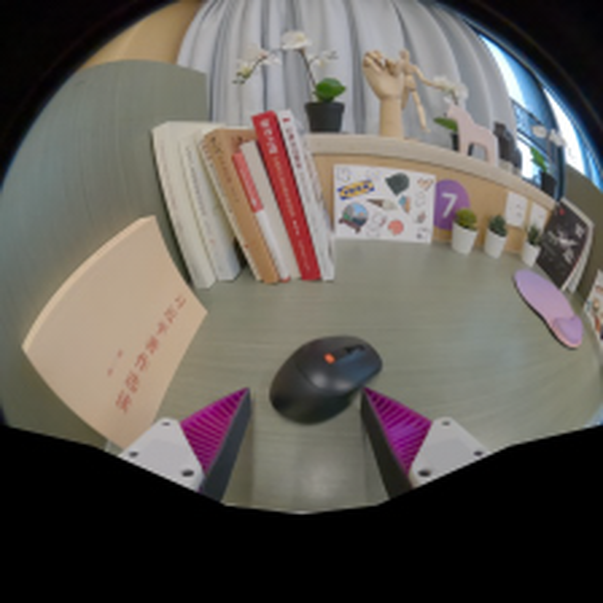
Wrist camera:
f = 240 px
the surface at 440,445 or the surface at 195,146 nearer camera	surface at 440,445
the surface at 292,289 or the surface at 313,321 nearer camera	surface at 313,321
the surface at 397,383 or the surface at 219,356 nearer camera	surface at 397,383
